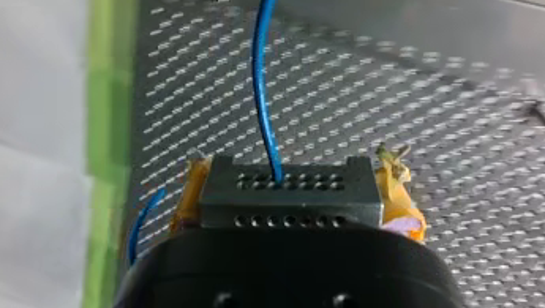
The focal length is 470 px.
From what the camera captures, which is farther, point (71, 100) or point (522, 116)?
point (71, 100)

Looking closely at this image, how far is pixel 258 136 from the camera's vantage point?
1.622ft

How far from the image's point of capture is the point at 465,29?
40.4 centimetres

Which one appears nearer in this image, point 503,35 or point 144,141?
point 503,35

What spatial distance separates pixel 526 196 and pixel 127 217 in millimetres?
443

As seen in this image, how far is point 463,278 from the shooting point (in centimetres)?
48.8

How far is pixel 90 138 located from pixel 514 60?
0.452m

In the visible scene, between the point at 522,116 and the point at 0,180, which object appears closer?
the point at 522,116

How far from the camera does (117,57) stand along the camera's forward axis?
0.516m

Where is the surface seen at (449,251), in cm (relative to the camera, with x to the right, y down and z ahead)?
(18.2, 10.1, 48.3)

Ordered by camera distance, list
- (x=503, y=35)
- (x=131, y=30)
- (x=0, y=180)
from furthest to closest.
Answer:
1. (x=0, y=180)
2. (x=131, y=30)
3. (x=503, y=35)

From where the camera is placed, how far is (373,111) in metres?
0.454

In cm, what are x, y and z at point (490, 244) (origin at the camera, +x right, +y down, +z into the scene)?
(21.8, 9.0, 46.7)

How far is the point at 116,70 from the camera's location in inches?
20.52

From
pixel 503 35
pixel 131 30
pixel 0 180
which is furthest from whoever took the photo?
pixel 0 180

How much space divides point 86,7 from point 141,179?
19.4 cm

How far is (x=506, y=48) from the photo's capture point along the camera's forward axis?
400mm

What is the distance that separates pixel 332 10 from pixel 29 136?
0.399 metres

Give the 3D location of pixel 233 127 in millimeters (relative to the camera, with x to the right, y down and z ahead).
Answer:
(-41, -28, 498)

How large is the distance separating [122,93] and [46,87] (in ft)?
0.326

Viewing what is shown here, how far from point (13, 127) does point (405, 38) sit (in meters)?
0.469

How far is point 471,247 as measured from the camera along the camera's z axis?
474 millimetres

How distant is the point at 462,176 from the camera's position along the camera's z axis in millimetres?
451
